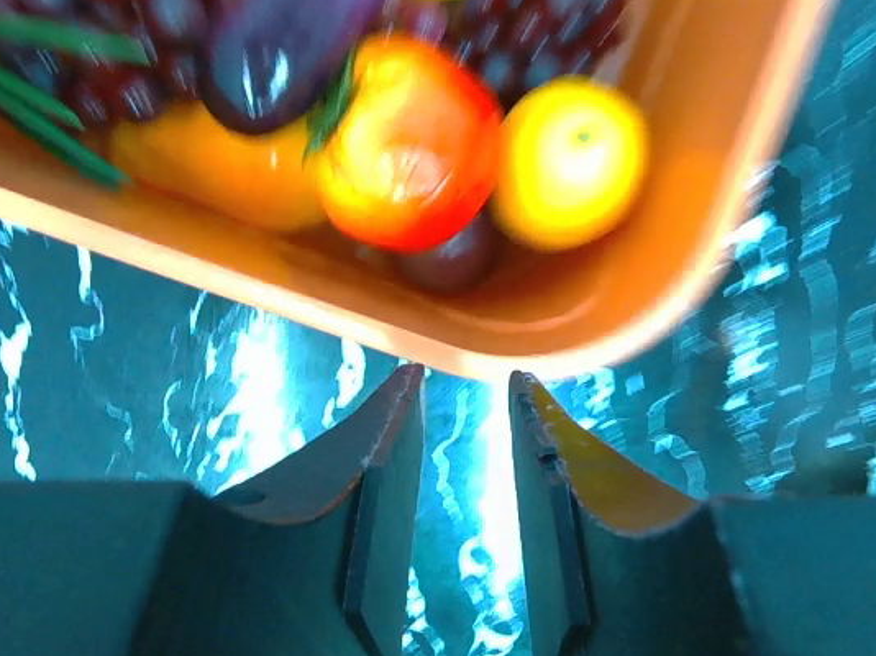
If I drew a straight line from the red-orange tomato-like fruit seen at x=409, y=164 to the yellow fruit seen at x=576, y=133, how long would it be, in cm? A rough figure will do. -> 7cm
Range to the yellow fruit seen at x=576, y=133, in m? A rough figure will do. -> 0.24m
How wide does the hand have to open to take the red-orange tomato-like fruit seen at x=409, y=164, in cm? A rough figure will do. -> 6cm
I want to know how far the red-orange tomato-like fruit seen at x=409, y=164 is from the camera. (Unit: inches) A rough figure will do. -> 9in
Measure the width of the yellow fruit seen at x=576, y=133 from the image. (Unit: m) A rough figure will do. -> 0.06m
